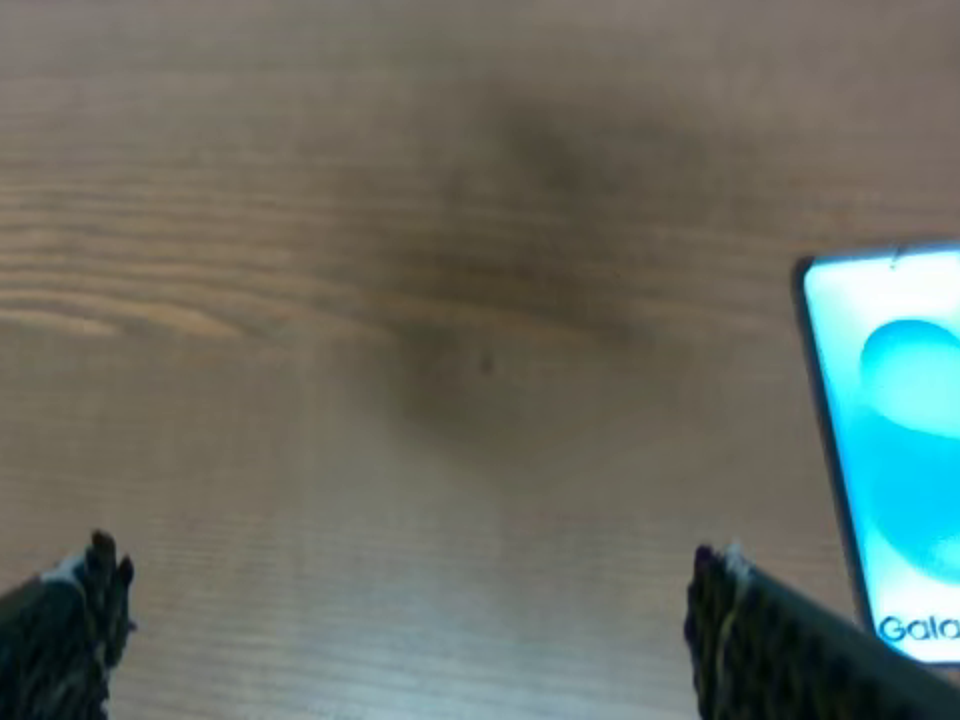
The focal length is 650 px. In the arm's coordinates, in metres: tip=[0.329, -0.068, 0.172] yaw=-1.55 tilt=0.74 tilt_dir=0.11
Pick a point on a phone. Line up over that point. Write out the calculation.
Phone: at (917, 359)
Going straight down, the gripper lands at: (442, 564)
Gap right in the picture: about 0.193 m
Gap up in the picture: about 0.081 m
Picture right, in the arm's axes = (cos(yaw), sin(yaw)) = (cos(-1.55), sin(-1.55)) = (0.021, -1.000)
Picture up, in the arm's axes = (-sin(yaw), cos(yaw)) = (1.000, 0.021)
Move = gap right * picture right + gap up * picture up = 0.193 * (0.021, -1.000) + 0.081 * (1.000, 0.021) = (0.085, -0.191) m
Goal = tip + move = (0.329, -0.068) + (0.085, -0.191) = (0.414, -0.259) m
Distance to move = sqrt(0.085^2 + (-0.191)^2) = 0.209 m
Lined up to begin with (within 0.02 m)? 0.209 >= 0.02, so no
